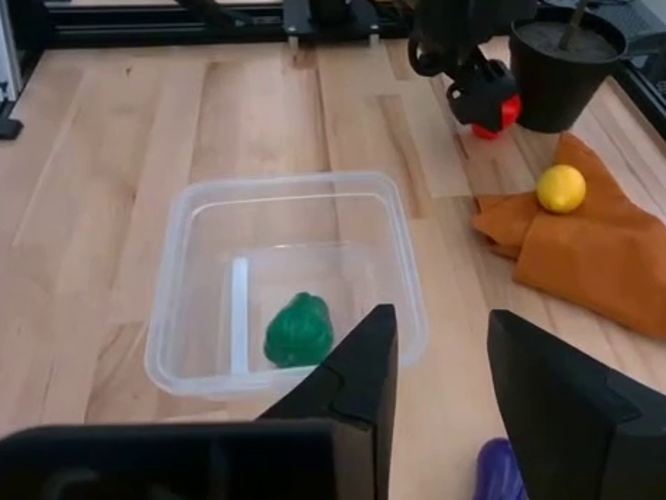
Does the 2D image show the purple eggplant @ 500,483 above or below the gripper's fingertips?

Below

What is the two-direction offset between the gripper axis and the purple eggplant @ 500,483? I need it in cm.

5.3 right / 17.3 down

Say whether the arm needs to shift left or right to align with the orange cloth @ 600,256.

right

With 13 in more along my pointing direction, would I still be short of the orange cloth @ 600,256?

No

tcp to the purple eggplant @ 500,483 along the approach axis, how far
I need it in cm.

11.6

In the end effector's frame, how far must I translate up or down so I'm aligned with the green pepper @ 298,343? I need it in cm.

10.9 down

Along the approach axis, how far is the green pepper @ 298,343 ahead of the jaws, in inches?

6.7

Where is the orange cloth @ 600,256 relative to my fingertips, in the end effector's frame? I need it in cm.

15.7 right / 8.4 down / 26.0 forward

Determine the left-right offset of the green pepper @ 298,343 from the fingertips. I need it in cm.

7.3 left

